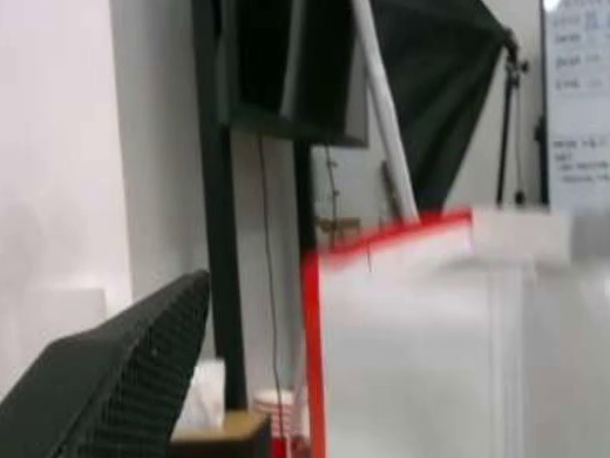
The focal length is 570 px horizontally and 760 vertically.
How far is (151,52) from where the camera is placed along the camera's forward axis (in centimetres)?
97.0

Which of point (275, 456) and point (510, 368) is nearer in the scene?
point (510, 368)

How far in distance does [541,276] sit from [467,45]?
122.5 cm

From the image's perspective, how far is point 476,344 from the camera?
22.3 centimetres

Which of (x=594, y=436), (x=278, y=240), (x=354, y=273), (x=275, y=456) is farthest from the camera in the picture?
(x=278, y=240)

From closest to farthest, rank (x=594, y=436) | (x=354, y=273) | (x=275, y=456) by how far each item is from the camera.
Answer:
1. (x=594, y=436)
2. (x=354, y=273)
3. (x=275, y=456)

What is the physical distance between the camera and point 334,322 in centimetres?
25.1

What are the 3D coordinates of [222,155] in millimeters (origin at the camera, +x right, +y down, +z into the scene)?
(-131, -91, 989)

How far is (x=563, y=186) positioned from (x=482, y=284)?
2.36 meters

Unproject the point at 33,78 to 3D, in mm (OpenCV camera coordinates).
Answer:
(-400, -169, 933)

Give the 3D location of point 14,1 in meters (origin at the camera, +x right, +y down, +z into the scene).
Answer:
(-0.432, -0.257, 0.949)

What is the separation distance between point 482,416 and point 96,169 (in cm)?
78.1

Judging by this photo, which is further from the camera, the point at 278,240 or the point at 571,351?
the point at 278,240

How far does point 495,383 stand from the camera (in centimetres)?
22.0

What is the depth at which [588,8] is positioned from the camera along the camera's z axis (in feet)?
7.43

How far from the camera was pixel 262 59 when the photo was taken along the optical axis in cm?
97.6

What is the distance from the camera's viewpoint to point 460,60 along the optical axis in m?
1.34

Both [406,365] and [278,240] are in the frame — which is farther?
[278,240]

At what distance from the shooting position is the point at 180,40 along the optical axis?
1040mm

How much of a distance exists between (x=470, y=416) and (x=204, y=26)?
78.4cm

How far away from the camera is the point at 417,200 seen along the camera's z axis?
1288 millimetres

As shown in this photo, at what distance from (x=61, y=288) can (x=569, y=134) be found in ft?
6.83

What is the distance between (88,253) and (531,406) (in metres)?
0.81
